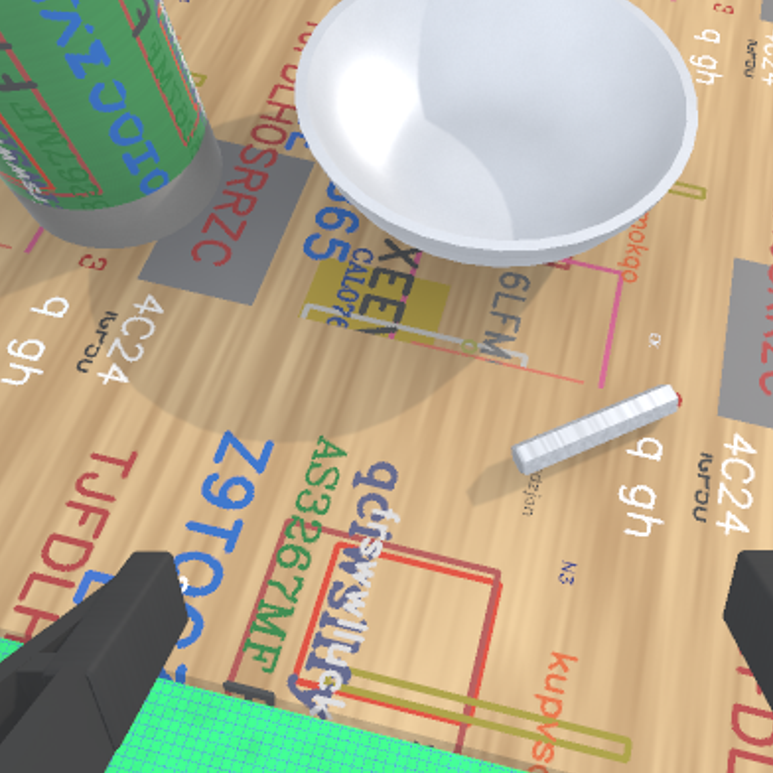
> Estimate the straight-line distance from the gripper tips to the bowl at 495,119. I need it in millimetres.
155
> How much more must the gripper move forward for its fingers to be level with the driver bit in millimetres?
53
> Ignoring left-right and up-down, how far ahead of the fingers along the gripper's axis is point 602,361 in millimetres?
76
